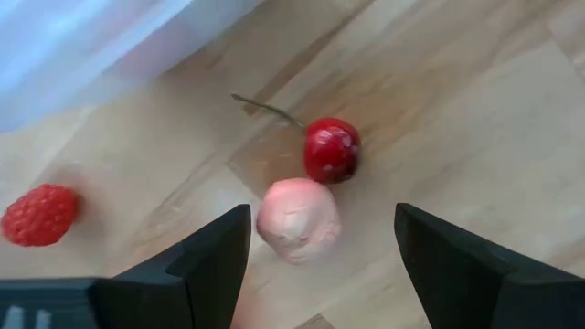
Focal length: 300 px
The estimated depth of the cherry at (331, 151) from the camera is 3.9 inches.
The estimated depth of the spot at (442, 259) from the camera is 3.0 inches.
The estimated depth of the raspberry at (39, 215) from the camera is 4.7 inches.
